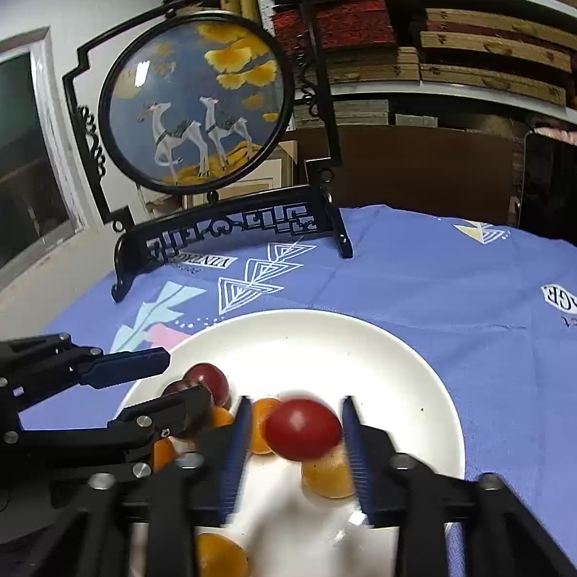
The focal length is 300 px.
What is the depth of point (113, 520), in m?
0.049
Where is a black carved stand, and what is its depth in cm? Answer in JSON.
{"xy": [297, 211], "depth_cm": 45.1}
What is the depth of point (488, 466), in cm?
16.4
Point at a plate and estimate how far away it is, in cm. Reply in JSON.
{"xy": [321, 569], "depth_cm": 13.4}
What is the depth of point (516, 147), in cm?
65.3
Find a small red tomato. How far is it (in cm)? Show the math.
Location: (302, 428)
Edge pixels: (274, 452), (328, 407)
Size in the image = sqrt((328 - 274)**2 + (452 - 407)**2) = 70 px
Physical size ~ 2.5 cm
Distance from the camera = focal length * physical size / size in the image = 300 * 2.5 / 70 = 10.7 cm
